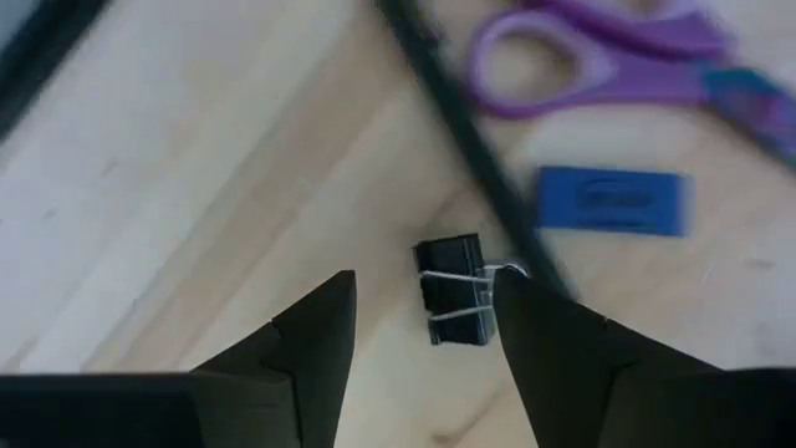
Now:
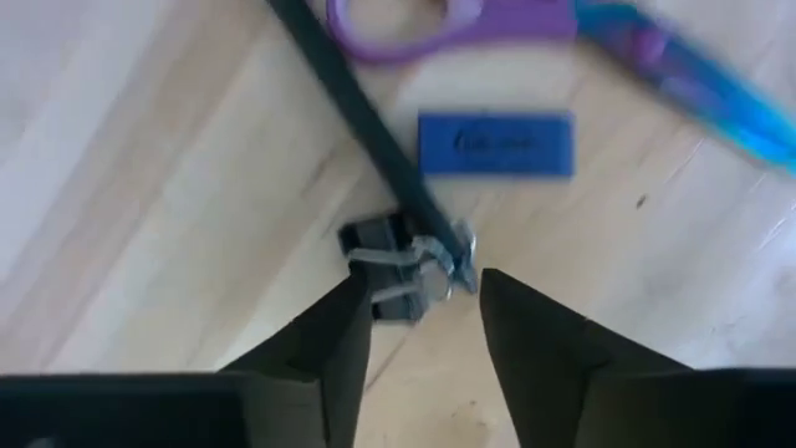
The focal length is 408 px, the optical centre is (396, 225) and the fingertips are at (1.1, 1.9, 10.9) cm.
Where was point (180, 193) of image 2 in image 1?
[310, 221]
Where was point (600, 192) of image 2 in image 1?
[714, 252]
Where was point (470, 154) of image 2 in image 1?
[590, 207]
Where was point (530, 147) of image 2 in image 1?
[645, 202]
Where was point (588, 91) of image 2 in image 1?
[708, 154]
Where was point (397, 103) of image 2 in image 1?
[520, 155]
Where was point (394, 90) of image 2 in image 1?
[519, 142]
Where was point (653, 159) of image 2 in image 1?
[773, 224]
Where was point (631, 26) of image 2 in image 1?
[752, 92]
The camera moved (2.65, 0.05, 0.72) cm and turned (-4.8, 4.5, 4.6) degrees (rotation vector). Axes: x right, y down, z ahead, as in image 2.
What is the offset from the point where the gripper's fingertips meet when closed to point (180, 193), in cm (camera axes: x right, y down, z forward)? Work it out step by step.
In image 1: (310, 221)
Lens distortion: small
Without the rotation = (310, 221) rotated by (4.8, -4.5, -4.6) degrees = (274, 195)
Disparity in x = 274 - 180 = 94 px
Pixels from centre = 274 - 396 = -122 px
Depth = (focal length * move right - pixels from centre * move ahead) / disparity = (408 * 2.65 - (-122) * 0.72) / 94 = (1081.2 - (-87.84)) / 94 = 1169.04 / 94 = 12.4 cm
Right of the camera = (x - centre x) * depth / focal length = (180 - 396) * 12.4 / 408 = -6.6 cm
Down from the camera = (y - centre y) * depth / focal length = (193 - 225) * 12.4 / 408 = -1.0 cm
Offset = (right, down, depth) - fingertips = (-6.6, -1.0, 12.4) - (1.1, 1.9, 10.9) = (-7.7, -2.9, 1.5) cm
Would closing now pinch that exact spot? no
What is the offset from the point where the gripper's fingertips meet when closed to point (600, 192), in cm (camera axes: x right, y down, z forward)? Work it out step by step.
In image 1: (714, 252)
Lens distortion: small
Without the rotation = (714, 252) rotated by (4.8, -4.5, -4.6) degrees = (665, 194)
Disparity in x = 665 - 600 = 65 px
Pixels from centre = 665 - 396 = 269 px
Depth = (focal length * move right - pixels from centre * move ahead) / disparity = (408 * 2.65 - 269 * 0.72) / 65 = (1081.2 - 193.68) / 65 = 887.52 / 65 = 13.7 cm
Right of the camera = (x - centre x) * depth / focal length = (600 - 396) * 13.7 / 408 = 6.8 cm
Down from the camera = (y - centre y) * depth / focal length = (192 - 225) * 13.7 / 408 = -1.1 cm
Offset = (right, down, depth) - fingertips = (6.8, -1.1, 13.7) - (1.1, 1.9, 10.9) = (5.7, -3.0, 2.8) cm
Would closing now pinch that exact spot? no
